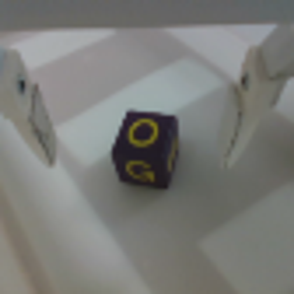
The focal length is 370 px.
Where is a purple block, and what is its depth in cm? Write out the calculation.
Position in the image: (148, 152)
Edges: (145, 113), (145, 183)
Size in pixels = 183 - 113 = 70 px
Physical size ≈ 4.7 cm
Distance from the camera = focal length * physical size / size in pixels = 370 * 4.7 / 70 = 24.8 cm
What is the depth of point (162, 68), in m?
0.332
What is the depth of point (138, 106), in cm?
30.4
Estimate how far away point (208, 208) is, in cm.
24.0
